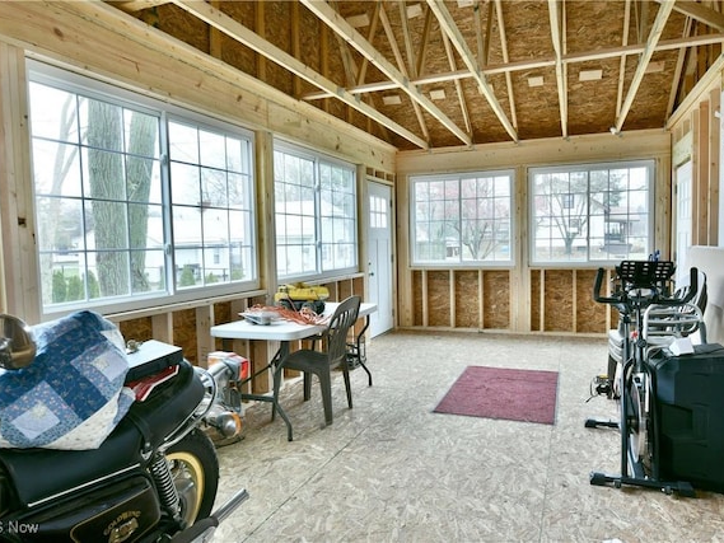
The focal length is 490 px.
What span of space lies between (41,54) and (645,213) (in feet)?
21.7

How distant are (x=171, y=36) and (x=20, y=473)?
9.51ft

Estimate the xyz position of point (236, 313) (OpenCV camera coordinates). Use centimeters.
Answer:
(-107, 36, 421)

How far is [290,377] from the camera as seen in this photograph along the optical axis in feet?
16.5

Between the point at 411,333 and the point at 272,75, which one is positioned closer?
the point at 272,75

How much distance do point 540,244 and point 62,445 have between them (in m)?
6.48

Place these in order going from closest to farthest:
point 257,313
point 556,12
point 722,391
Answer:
point 722,391 → point 556,12 → point 257,313

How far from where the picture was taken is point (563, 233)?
6.78 m

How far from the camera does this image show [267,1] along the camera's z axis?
4.37 meters

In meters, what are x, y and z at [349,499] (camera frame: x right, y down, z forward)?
(-0.07, 1.21, 2.62)

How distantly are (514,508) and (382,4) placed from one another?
4.96 meters

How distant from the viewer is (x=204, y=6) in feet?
9.60

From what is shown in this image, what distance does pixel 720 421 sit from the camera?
8.37 feet

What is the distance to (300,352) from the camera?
3.77 metres

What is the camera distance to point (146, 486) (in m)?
1.65

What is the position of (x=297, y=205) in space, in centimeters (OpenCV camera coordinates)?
(-67, -68, 511)

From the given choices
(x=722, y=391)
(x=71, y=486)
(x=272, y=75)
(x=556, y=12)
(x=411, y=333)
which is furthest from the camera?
(x=411, y=333)

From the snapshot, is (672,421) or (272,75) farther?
(272,75)

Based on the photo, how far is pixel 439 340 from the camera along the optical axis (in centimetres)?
677

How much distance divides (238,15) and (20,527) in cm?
389

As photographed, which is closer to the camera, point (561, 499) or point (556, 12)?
point (561, 499)

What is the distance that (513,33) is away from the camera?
565 cm

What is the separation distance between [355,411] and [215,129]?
8.28 feet
